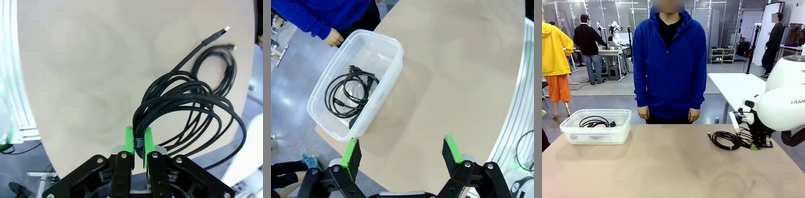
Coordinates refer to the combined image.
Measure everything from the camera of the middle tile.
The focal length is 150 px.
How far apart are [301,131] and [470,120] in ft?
6.484

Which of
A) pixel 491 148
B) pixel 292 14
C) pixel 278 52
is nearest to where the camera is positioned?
pixel 491 148

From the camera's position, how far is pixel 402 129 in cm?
45.9

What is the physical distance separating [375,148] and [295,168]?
1349 mm

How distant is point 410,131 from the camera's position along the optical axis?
45.2 centimetres

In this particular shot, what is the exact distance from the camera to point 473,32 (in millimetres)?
488

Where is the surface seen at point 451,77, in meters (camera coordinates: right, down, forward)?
(0.161, -0.079, 0.465)

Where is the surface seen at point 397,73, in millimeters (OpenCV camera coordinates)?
(-16, -92, 475)

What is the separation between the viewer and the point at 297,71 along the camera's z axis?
1.919 metres

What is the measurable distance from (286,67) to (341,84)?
2.486 m

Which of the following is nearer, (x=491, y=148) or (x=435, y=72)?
(x=491, y=148)

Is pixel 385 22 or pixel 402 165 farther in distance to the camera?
pixel 385 22

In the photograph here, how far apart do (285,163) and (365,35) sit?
1467 millimetres

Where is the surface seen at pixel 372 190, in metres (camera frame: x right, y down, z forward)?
(-0.294, 0.887, 1.287)

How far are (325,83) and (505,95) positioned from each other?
0.603 m

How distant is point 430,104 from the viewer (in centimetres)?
46.0

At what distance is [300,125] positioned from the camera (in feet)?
5.415

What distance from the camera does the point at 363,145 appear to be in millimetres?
472

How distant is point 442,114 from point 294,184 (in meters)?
1.459

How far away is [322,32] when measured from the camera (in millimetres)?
629

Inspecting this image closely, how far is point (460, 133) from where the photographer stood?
1.372 ft

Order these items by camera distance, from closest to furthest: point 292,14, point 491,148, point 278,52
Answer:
point 491,148 → point 292,14 → point 278,52

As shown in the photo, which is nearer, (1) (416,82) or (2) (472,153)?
(2) (472,153)
